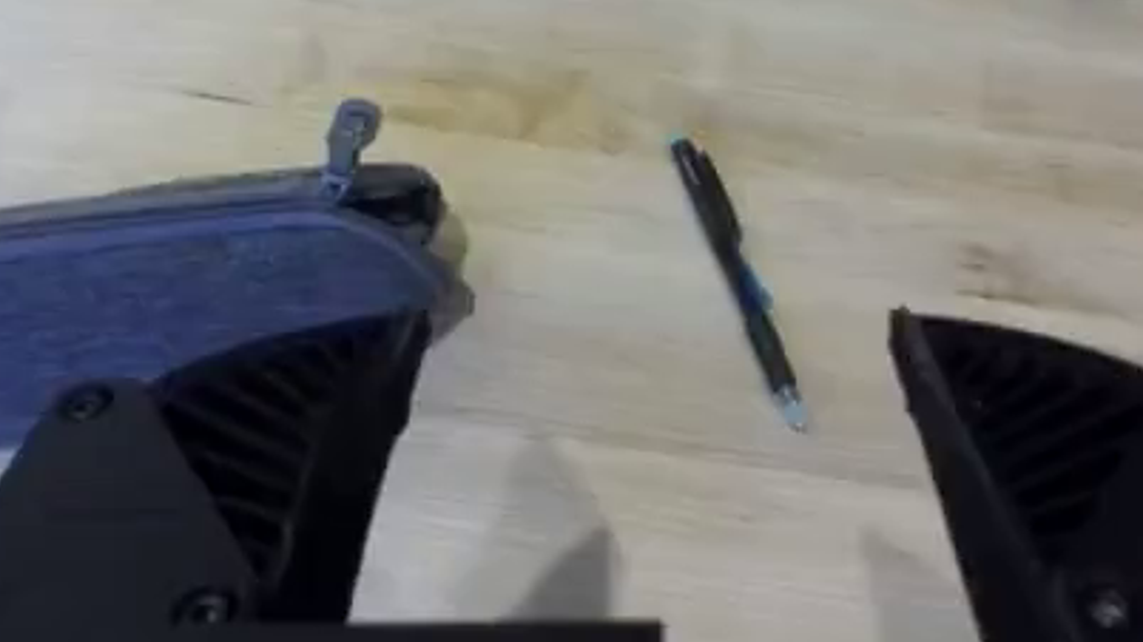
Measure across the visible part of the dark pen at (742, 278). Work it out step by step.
True size: about 14.4 cm
Edge pixels: (684, 139), (805, 427)
Size in the image = sqrt((805 - 684)^2 + (427 - 139)^2) = 312 px
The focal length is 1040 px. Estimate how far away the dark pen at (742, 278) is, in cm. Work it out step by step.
Depth = focal length * true size / size in the image = 1040 * 14.4 / 312 = 48.0 cm
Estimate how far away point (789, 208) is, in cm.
48.5
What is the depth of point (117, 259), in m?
0.360
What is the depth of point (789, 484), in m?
0.428
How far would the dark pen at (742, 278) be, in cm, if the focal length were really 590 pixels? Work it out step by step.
Depth = focal length * true size / size in the image = 590 * 14.4 / 312 = 27.2 cm
